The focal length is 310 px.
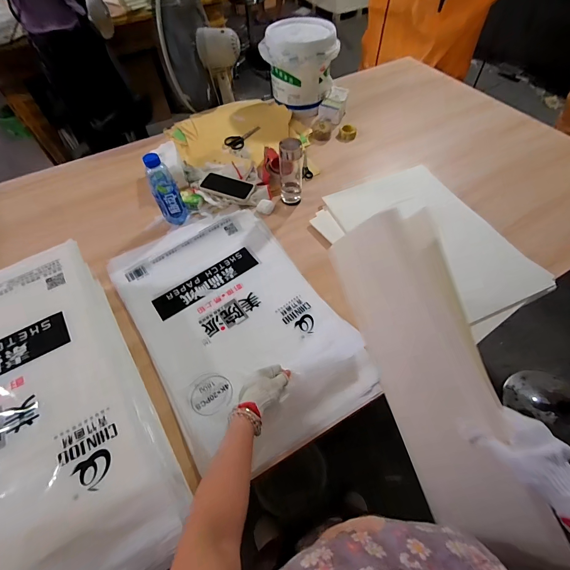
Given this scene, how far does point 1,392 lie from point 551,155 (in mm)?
1560

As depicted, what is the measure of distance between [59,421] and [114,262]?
0.467m

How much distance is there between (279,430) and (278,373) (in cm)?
10.6

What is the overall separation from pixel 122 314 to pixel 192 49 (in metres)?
1.013

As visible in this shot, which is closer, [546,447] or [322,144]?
[546,447]

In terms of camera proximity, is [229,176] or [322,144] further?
[322,144]

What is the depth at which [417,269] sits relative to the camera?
437 mm

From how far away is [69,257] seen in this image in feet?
2.058

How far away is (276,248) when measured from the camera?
833 mm

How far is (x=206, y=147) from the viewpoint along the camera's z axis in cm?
106.1

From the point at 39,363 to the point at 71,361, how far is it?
51 mm

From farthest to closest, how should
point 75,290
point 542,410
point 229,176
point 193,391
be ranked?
point 542,410 > point 229,176 > point 193,391 > point 75,290

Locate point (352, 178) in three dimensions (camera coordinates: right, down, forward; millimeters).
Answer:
(225, -354, 1014)

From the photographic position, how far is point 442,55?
1764mm

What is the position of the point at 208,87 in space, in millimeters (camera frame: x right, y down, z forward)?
(-305, -790, 1222)

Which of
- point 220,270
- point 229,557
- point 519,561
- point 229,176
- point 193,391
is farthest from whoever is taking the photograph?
point 229,176

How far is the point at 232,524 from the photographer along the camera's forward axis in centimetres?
38.2

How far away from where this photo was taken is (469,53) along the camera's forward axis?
1.898 meters

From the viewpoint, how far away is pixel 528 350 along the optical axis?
1368mm

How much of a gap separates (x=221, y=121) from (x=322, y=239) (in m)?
0.648

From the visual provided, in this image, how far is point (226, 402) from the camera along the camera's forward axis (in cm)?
62.5

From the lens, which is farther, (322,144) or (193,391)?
(322,144)

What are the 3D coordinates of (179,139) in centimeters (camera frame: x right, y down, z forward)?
(-38.1, -52.9, 110.6)
